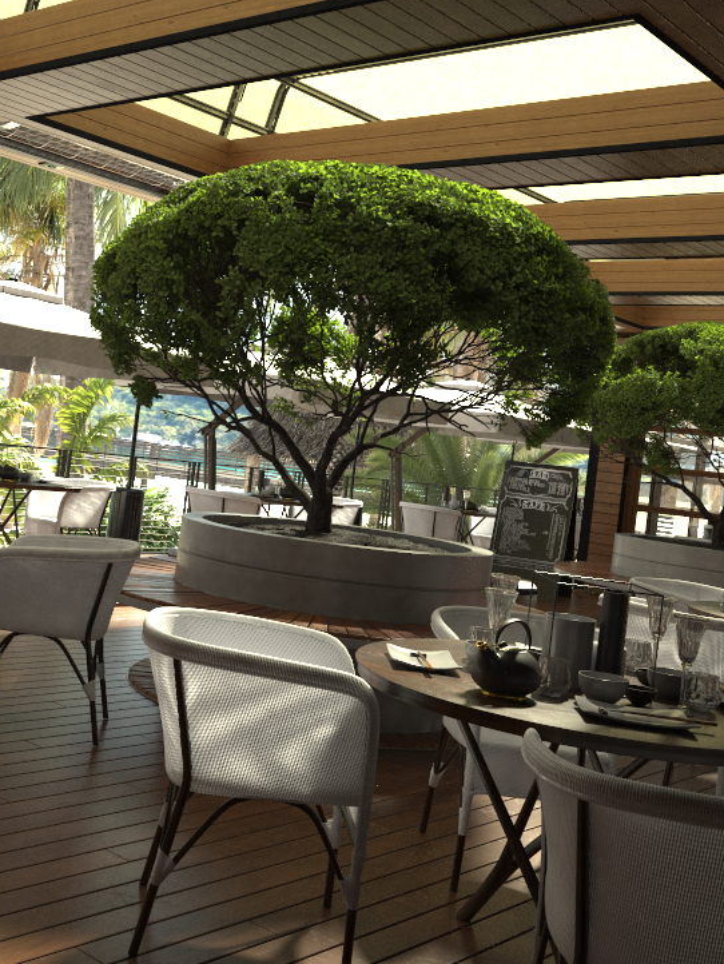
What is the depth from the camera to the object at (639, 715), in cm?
263.4
